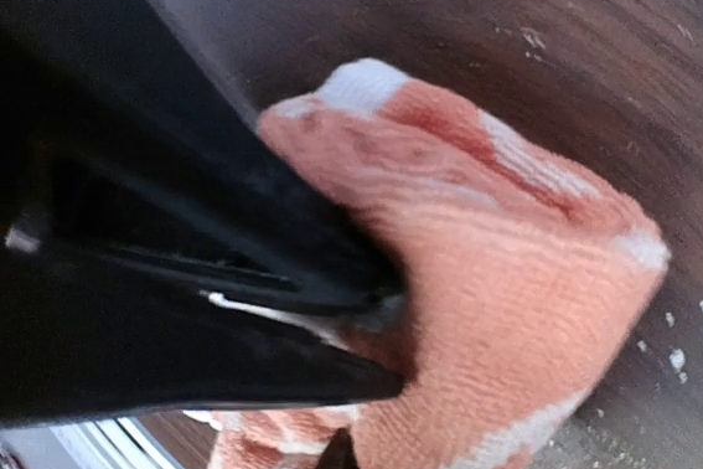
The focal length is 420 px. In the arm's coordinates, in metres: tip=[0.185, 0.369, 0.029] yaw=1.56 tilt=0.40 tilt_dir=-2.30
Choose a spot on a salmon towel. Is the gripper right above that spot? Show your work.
Salmon towel: pixel (533, 263)
Going straight down, the gripper lands at: (427, 406)
Error right in the picture ≈ 0.025 m
Error up in the picture ≈ 0.052 m
Picture right, in the arm's axes = (cos(yaw), sin(yaw)) = (cos(1.56), sin(1.56)) = (0.011, 1.000)
Picture up, in the arm's axes = (-sin(yaw), cos(yaw)) = (-1.000, 0.011)
Move = error right × picture right + error up × picture up = 0.025 × (0.011, 1.000) + 0.052 × (-1.000, 0.011) = (-0.052, 0.026) m
New position = tip + move = (0.185, 0.369) + (-0.052, 0.026) = (0.133, 0.395) m
Length of the move = √((-0.052)² + 0.026²) = 0.058 m
Lined up (within 0.02 m)? 0.058 ≥ 0.02, so no
